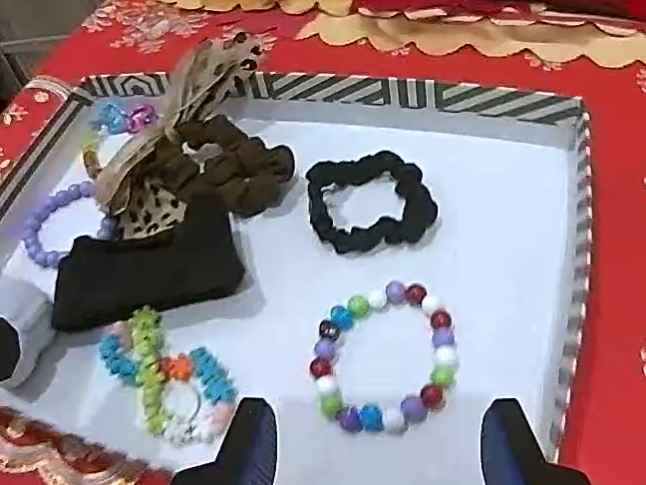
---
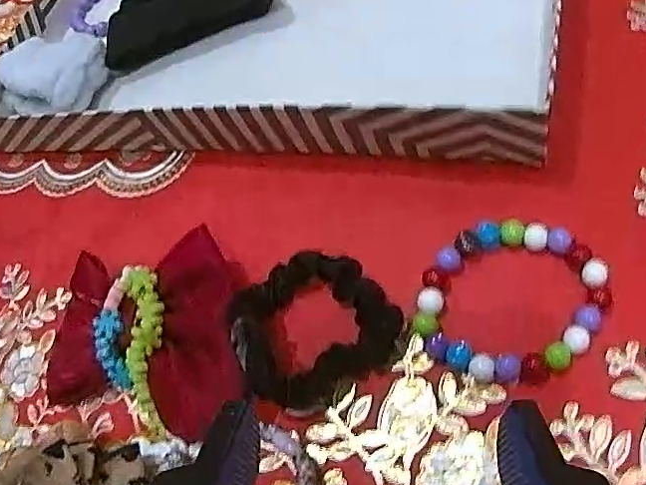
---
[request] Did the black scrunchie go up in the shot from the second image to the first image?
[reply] Yes.
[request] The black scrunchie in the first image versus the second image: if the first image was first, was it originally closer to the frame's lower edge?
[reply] No.
